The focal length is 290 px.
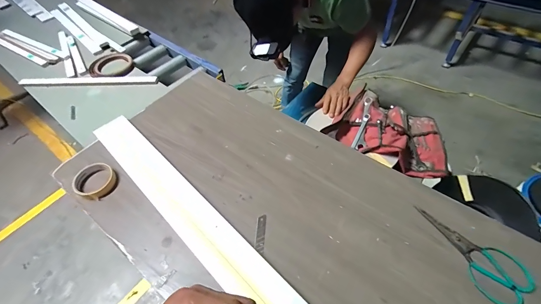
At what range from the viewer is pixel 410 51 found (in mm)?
2349

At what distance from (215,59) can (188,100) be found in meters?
1.612

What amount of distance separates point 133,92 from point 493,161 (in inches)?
64.77

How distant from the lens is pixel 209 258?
55.4 centimetres

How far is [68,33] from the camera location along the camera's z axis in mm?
1728

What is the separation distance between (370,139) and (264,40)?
48.1 centimetres

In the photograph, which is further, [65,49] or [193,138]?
[65,49]

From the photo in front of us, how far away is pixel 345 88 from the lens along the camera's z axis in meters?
1.067

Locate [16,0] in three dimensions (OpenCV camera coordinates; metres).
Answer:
(-1.819, -1.082, 2.062)

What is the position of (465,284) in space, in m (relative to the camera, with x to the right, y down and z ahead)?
(0.331, 0.225, 0.489)

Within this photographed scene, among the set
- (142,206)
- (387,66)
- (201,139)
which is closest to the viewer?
(142,206)

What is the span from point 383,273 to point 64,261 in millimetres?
1633

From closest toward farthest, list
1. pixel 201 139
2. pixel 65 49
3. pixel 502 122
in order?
1. pixel 201 139
2. pixel 65 49
3. pixel 502 122

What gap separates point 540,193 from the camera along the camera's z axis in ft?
3.859

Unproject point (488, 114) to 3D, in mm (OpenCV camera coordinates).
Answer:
(1424, -247, 1882)

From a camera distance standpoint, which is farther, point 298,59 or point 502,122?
point 502,122

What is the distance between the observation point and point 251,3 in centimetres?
88.1

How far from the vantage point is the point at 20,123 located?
2.183m

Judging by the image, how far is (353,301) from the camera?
0.492m

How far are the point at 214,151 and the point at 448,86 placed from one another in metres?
2.237

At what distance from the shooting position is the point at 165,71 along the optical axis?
149.5 cm

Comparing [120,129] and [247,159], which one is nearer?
[247,159]

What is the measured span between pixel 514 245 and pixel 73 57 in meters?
1.899
